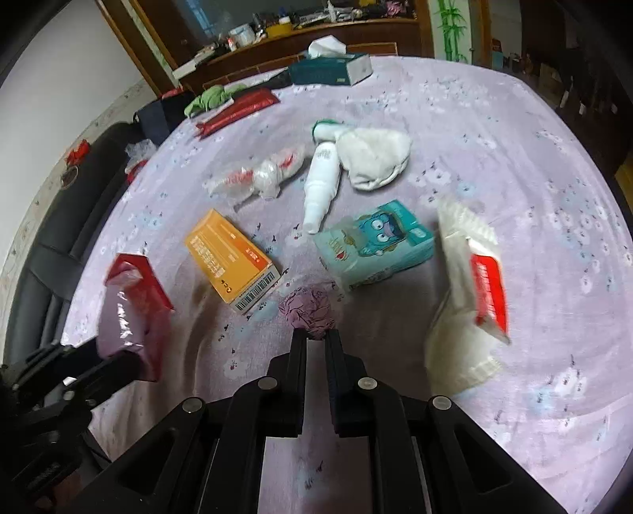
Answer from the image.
Question: What's the camera's distance to pixel (x=318, y=282)? A rough figure will do.
Answer: 181 mm

Question: Find the distance between pixel (x=254, y=416) and the camera. A rough figure will do.
Answer: 62 mm

Question: Estimate depth: pixel (x=270, y=319). A rough figure will do.
Answer: 177 mm

Question: From the camera's point of view, is pixel (x=421, y=87) more than 100 mm away?
Answer: yes

Question: closest to cam between pixel (x=207, y=96) and pixel (x=327, y=218)?
Answer: pixel (x=327, y=218)

